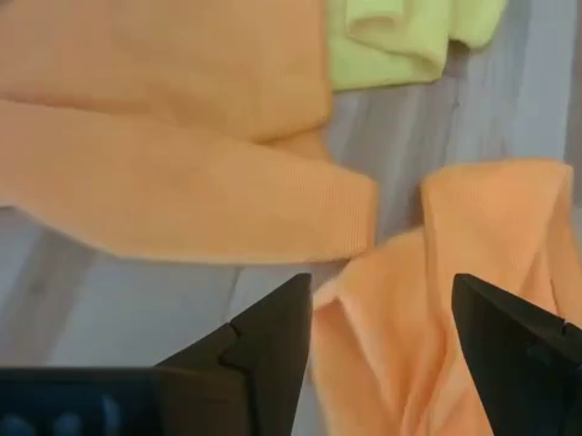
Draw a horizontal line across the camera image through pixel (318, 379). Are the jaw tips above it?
yes

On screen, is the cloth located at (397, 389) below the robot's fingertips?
yes

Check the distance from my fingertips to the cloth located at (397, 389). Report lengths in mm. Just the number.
154

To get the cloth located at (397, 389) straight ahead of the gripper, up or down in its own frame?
down

